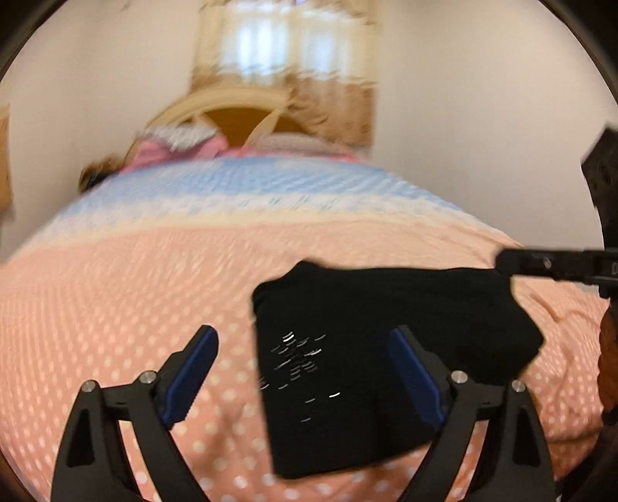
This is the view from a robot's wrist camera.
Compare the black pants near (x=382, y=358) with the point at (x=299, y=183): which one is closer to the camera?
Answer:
The closer one is the black pants near (x=382, y=358).
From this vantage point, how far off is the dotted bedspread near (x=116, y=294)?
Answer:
Approximately 24.0 centimeters.
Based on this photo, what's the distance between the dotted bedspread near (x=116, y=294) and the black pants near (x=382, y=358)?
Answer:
I'd say 31.7 centimeters.
